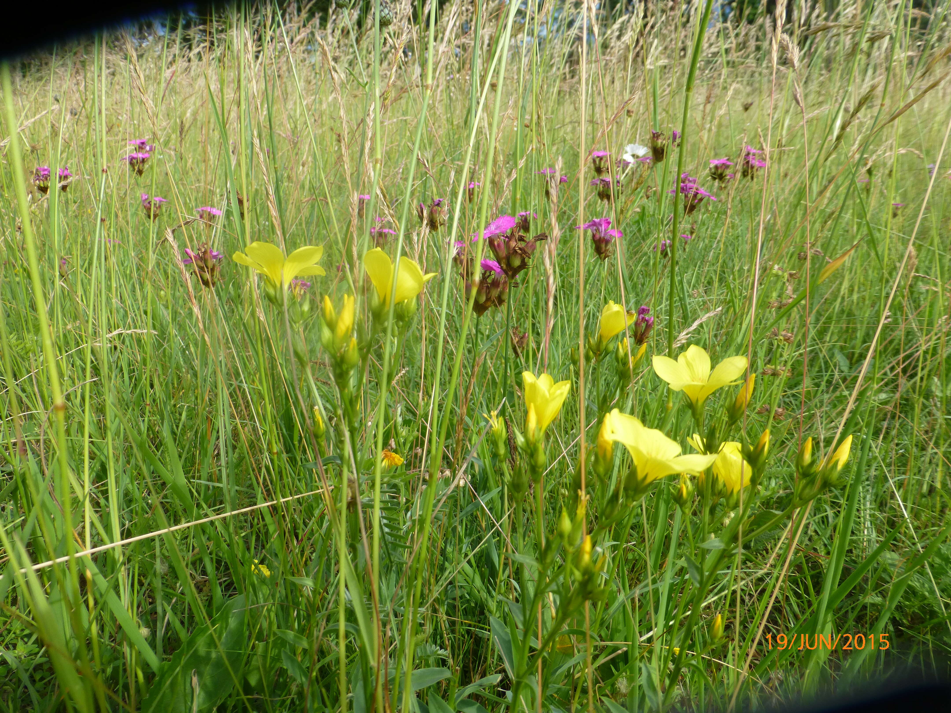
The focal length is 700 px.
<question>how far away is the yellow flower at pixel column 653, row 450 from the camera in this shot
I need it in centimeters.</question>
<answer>20.4 cm.</answer>
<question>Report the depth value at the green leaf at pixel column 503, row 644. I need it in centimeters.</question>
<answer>25.5 cm.</answer>
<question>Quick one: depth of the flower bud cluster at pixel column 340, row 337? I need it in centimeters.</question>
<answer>20.2 cm.</answer>
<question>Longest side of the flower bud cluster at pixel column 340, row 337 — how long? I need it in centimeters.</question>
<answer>2.5 cm.</answer>
